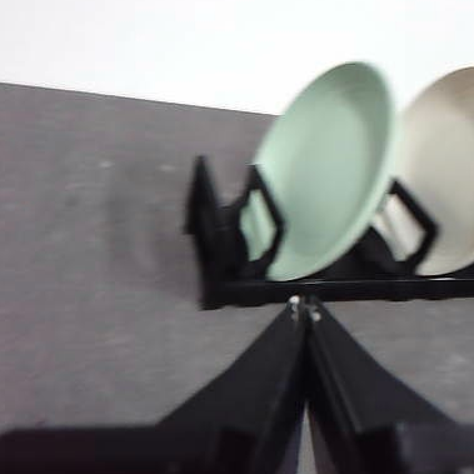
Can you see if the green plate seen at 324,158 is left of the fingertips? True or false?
false

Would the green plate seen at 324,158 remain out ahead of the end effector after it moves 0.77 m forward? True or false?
false

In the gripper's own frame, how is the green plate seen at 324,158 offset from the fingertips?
right 0.017 m, then down 0.073 m, then forward 0.397 m

